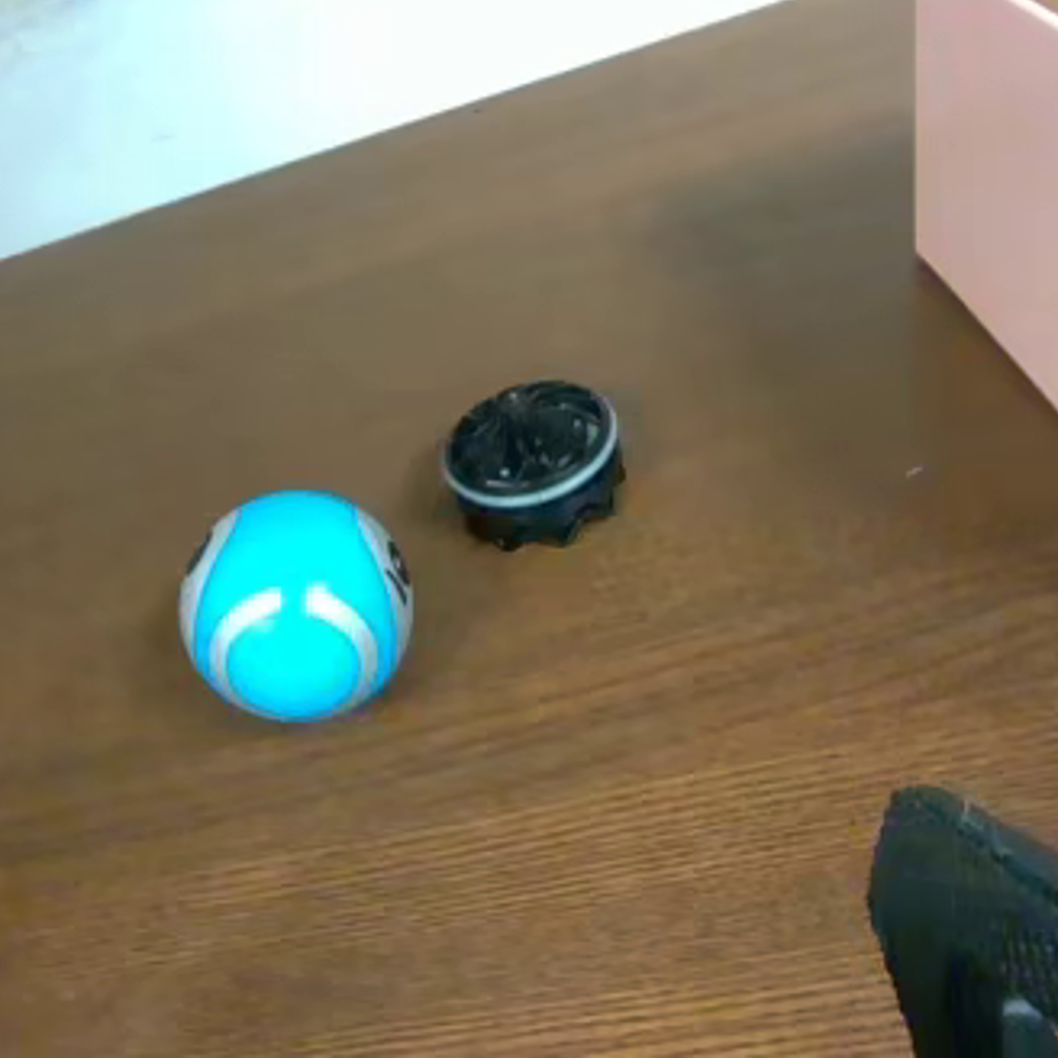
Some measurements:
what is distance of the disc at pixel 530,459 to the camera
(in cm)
30.4
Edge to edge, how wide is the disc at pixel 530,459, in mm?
52
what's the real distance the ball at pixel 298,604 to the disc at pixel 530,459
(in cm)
9.0
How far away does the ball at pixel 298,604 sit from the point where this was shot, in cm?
25.0
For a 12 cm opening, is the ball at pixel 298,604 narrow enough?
Yep
